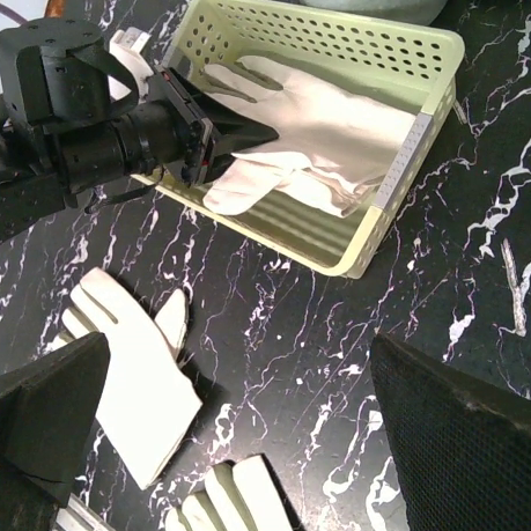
<question>If the camera-carrying gripper advances 9.5 centimetres, do the fingertips travel past the point even with the glove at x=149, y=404?</question>
<answer>Nope.</answer>
<question>which direction does the glove need to be dragged to reach the basket at x=402, y=64, right or left?</question>
<answer>Right.</answer>
<question>Image-space vertical direction needed to move the basket at x=402, y=64 onto the glove: up or down?</question>
<answer>Down.</answer>
